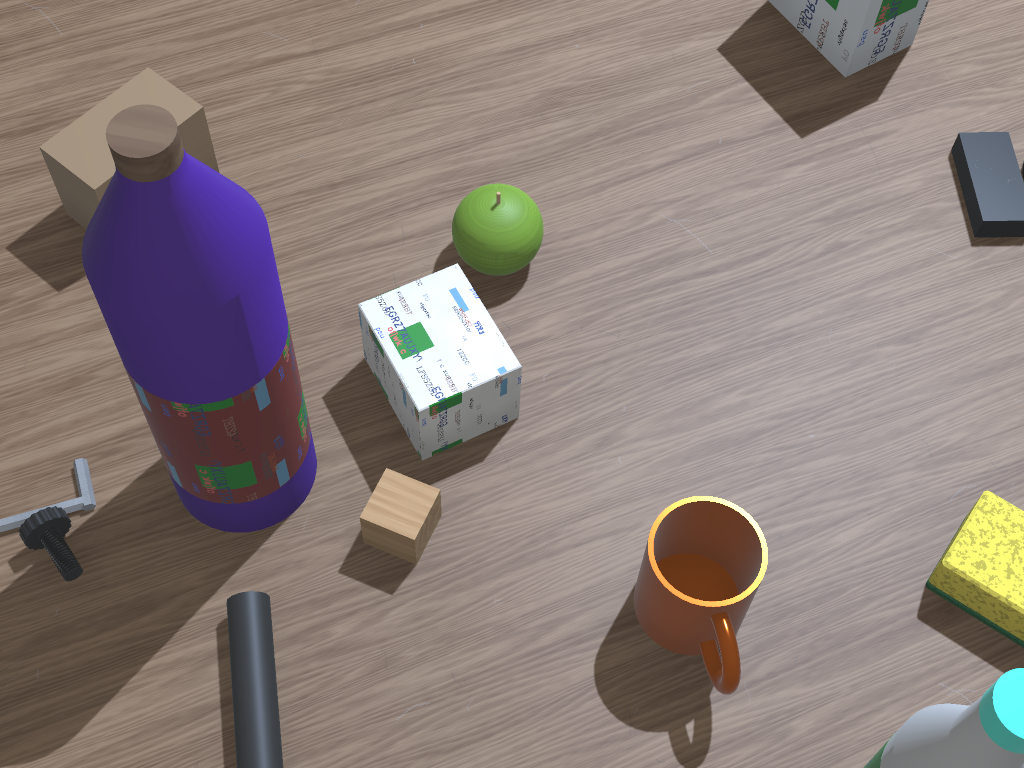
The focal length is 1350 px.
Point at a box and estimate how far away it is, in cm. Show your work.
Location: (440, 360)
Endpoints: (401, 286), (482, 433)
Apparent size = √((482 - 401)² + (433 - 286)²) = 168 px
Real size ≈ 10.5 cm
Distance = focal length · real size / apparent size = 1350 · 10.5 / 168 = 84.4 cm
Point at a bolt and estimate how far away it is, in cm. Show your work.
Location: (51, 538)
Endpoints: (31, 515), (77, 561)
Apparent size = √((77 - 31)² + (561 - 515)²) = 65 px
Real size ≈ 3.8 cm
Distance = focal length · real size / apparent size = 1350 · 3.8 / 65 = 78.9 cm
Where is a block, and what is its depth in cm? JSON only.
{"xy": [990, 183], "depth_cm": 95.1}
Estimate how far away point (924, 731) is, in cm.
60.5
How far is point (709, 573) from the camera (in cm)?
80.9
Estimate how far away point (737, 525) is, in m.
0.762
